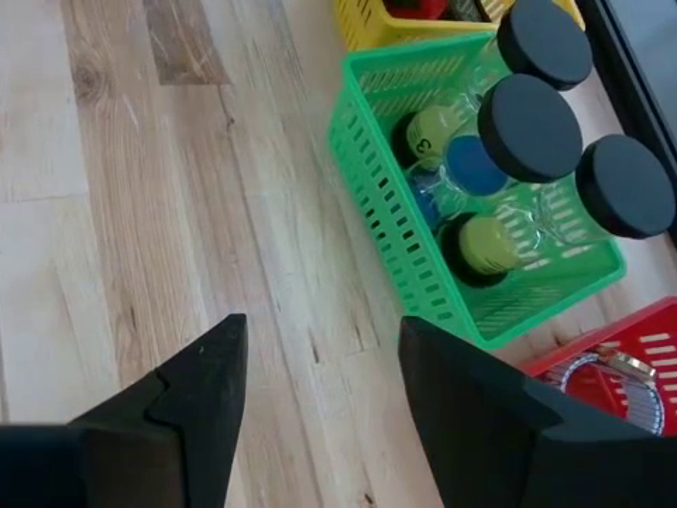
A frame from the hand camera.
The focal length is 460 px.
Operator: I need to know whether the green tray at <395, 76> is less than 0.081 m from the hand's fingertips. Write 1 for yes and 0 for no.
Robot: 0
